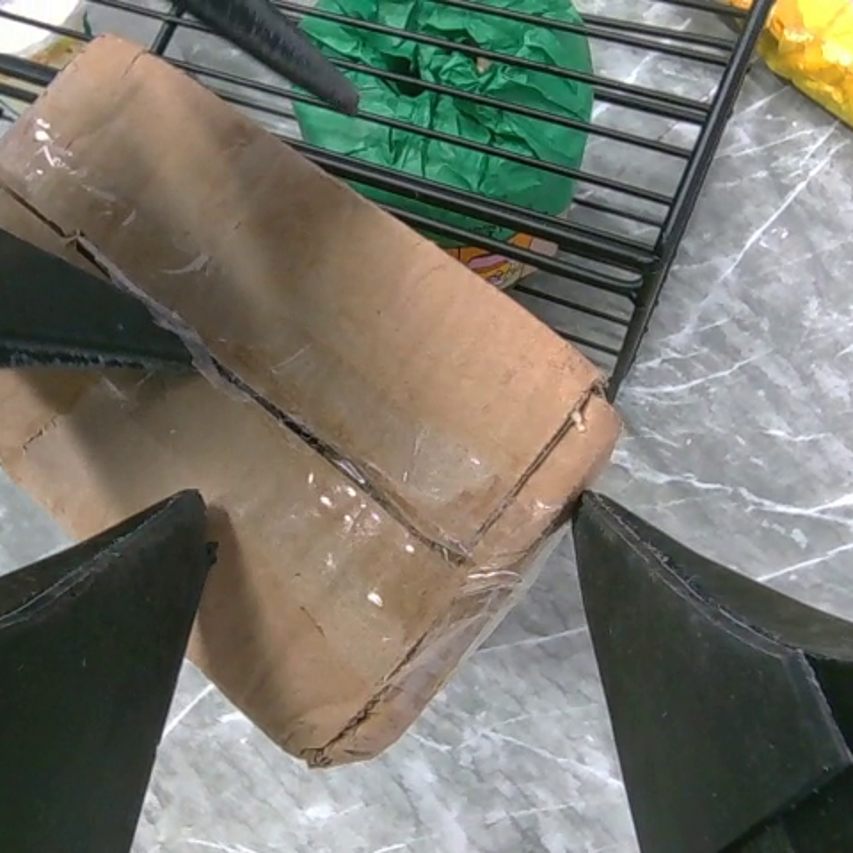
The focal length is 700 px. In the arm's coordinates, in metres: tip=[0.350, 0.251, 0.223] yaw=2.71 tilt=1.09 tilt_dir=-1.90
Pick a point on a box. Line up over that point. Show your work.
Box: at (386, 434)
Going straight down, the gripper lands at: (388, 509)
Gap right in the picture ≈ 0.001 m
Gap up in the picture ≈ 0.015 m
Picture right, in the arm's axes = (cos(yaw), sin(yaw)) = (cos(2.71), sin(2.71)) = (-0.908, 0.418)
Picture up, in the arm's axes = (-sin(yaw), cos(yaw)) = (-0.418, -0.908)
Move = gap right × picture right + gap up × picture up = 0.001 × (-0.908, 0.418) + 0.015 × (-0.418, -0.908) = (-0.007, -0.013) m
Target = tip + move = (0.350, 0.251) + (-0.007, -0.013) = (0.343, 0.238) m
Distance to move = √((-0.007)² + (-0.013)²) = 0.015 m
Lined up before the move (within 0.02 m)? 0.015 < 0.02, so yes
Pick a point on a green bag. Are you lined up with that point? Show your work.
Green bag: at (448, 164)
Going straight down, the gripper lands at: (388, 509)
Gap right in the picture ≈ 0.001 m
Gap up in the picture ≈ 0.130 m
Picture right, in the arm's axes = (cos(yaw), sin(yaw)) = (cos(2.71), sin(2.71)) = (-0.908, 0.418)
Picture up, in the arm's axes = (-sin(yaw), cos(yaw)) = (-0.418, -0.908)
Move = gap right × picture right + gap up × picture up = 0.001 × (-0.908, 0.418) + 0.130 × (-0.418, -0.908) = (-0.055, -0.118) m
Target = tip + move = (0.350, 0.251) + (-0.055, -0.118) = (0.295, 0.133) m
Distance to move = √((-0.055)² + (-0.118)²) = 0.130 m
Lined up (within 0.02 m)? 0.130 ≥ 0.02, so no
